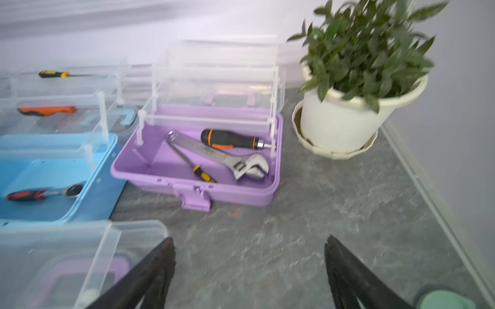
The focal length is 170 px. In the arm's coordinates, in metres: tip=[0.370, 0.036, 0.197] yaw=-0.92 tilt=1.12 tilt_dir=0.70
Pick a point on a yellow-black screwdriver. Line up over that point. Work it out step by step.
Yellow-black screwdriver: at (198, 172)
Spot straight below the gripper: (261, 276)
Error right in the image ≈ -0.114 m
Error up in the image ≈ 0.155 m
Image right, in the arm's axes = (cos(yaw), sin(yaw)) = (cos(-0.92), sin(-0.92)) = (0.606, -0.796)
Image up, in the arm's axes = (-sin(yaw), cos(yaw)) = (0.796, 0.606)
Move = error right × image right + error up × image up = -0.114 × (0.606, -0.796) + 0.155 × (0.796, 0.606) = (0.054, 0.185) m
New position = tip + move = (0.370, 0.036) + (0.054, 0.185) = (0.424, 0.221) m
Length of the move = √(0.054² + 0.185²) = 0.193 m
Lined up already (within 0.02 m)? 0.193 ≥ 0.02, so no
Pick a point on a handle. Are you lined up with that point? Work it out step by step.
Handle: at (219, 138)
Spot straight below the gripper: (261, 276)
Error right in the image ≈ -0.075 m
Error up in the image ≈ 0.210 m
Image right, in the arm's axes = (cos(yaw), sin(yaw)) = (cos(-0.92), sin(-0.92)) = (0.606, -0.796)
Image up, in the arm's axes = (-sin(yaw), cos(yaw)) = (0.796, 0.606)
Move = error right × image right + error up × image up = -0.075 × (0.606, -0.796) + 0.210 × (0.796, 0.606) = (0.122, 0.187) m
New position = tip + move = (0.370, 0.036) + (0.122, 0.187) = (0.492, 0.223) m
Length of the move = √(0.122² + 0.187²) = 0.223 m
Lined up (within 0.02 m)? 0.223 ≥ 0.02, so no
